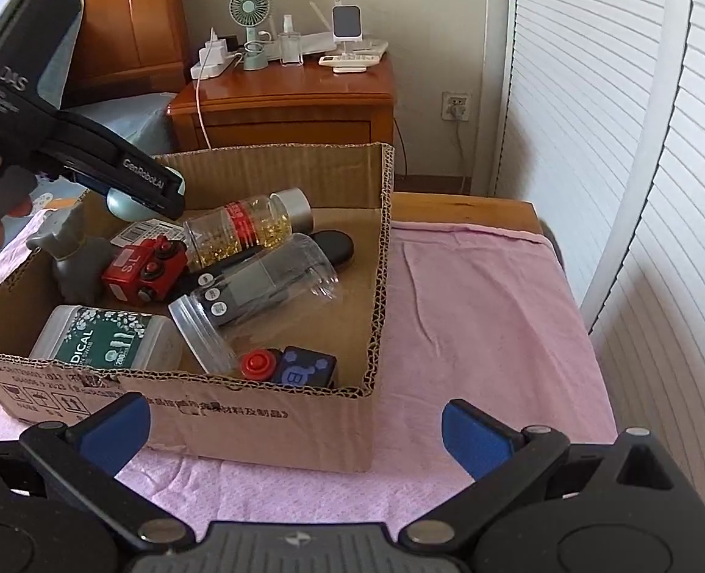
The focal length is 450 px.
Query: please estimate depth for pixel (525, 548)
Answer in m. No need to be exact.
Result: 0.05 m.
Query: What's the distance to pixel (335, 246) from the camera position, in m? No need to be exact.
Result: 0.33 m.
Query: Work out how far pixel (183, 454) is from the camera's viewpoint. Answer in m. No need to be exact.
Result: 0.23 m.
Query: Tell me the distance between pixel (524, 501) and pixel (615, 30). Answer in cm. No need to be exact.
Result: 72 cm.
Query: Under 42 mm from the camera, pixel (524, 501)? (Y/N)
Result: N.
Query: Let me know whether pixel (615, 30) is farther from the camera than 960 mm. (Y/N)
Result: N.
